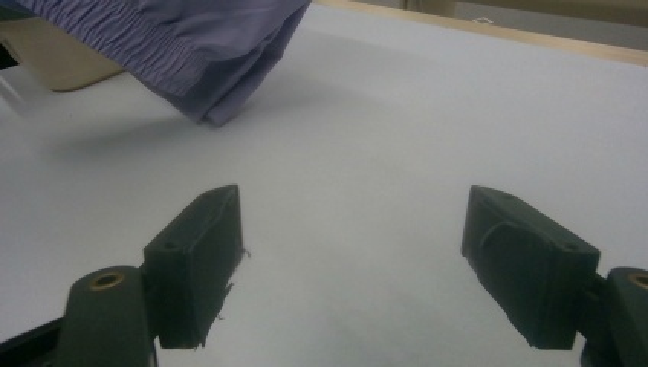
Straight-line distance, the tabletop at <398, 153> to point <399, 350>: 5.6 inches.
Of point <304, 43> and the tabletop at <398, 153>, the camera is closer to the tabletop at <398, 153>.
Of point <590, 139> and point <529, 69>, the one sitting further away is point <529, 69>.
